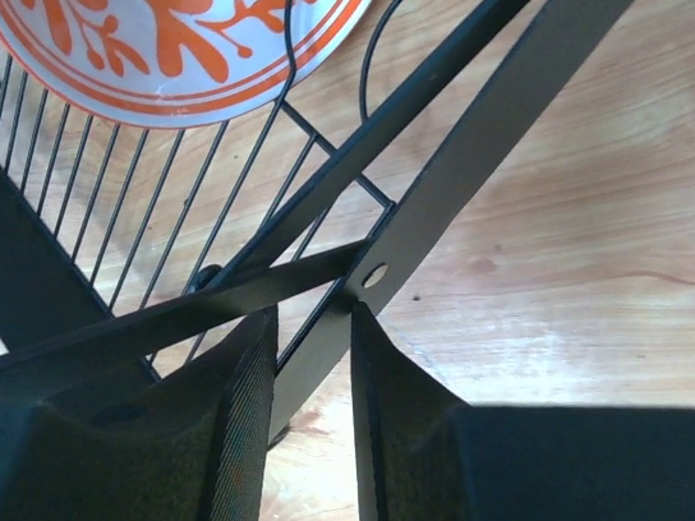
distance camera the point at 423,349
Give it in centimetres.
20.2
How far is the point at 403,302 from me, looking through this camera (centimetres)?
20.3
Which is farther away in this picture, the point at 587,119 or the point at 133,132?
point at 133,132
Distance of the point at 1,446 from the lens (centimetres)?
3.4
